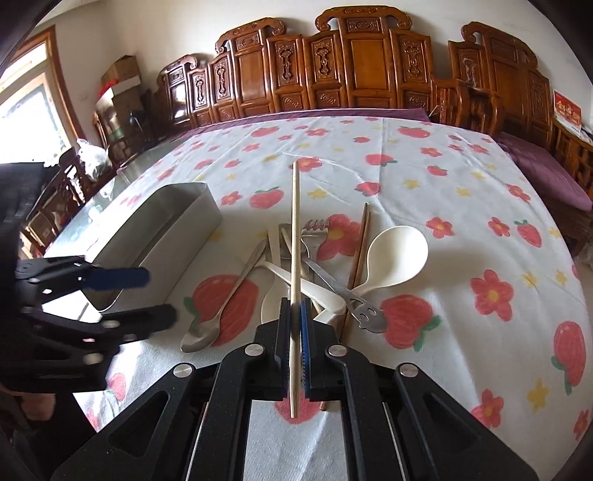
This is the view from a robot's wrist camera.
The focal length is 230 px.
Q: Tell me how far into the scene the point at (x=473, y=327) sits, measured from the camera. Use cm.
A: I'd say 13.9cm.
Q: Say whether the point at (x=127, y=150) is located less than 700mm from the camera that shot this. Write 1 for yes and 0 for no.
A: 0
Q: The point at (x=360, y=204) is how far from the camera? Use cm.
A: The depth is 26.8cm.
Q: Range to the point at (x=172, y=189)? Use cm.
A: 30.7cm, roughly.
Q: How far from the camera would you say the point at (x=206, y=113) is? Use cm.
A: The depth is 134.0cm.
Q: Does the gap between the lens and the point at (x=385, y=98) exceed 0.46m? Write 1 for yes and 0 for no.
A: 1
